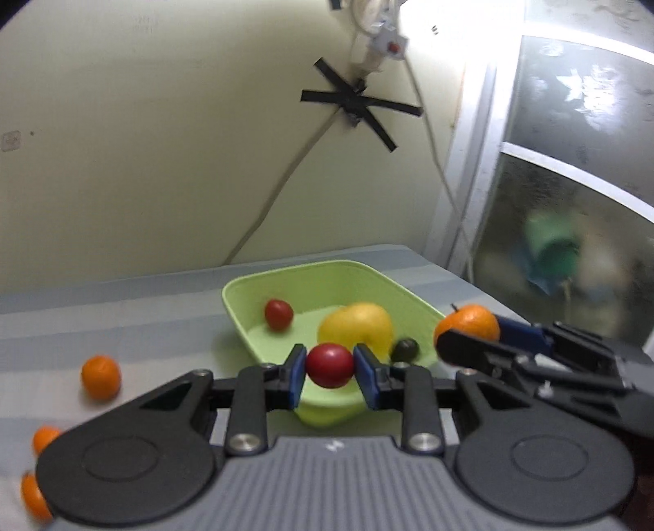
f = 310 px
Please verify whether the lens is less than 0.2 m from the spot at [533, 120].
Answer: no
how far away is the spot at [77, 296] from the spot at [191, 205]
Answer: My estimate is 0.206 m.
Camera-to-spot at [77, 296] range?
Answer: 0.294 m.
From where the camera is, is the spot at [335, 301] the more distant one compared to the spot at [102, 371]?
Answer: yes
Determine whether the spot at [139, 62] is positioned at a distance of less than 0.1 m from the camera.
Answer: no
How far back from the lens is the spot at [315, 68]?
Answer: It's 0.353 m away.
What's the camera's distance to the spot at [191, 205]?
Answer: 0.371 m.
